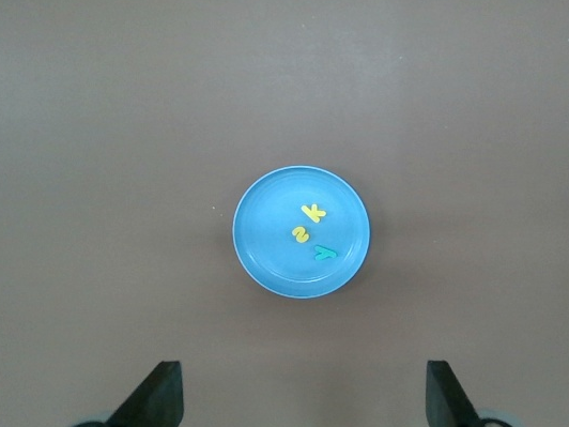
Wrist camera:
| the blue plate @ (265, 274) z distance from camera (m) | 0.62 |
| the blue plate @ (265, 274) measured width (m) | 0.20 |
